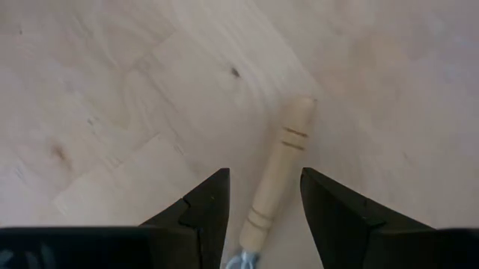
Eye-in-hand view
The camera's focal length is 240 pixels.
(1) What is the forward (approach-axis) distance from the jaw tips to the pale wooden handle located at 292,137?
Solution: I'd say 0.038 m.
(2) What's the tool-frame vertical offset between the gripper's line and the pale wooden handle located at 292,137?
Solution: That's 0.004 m up, gripper frame.
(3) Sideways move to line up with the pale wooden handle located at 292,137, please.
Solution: That's 0.020 m to the right.
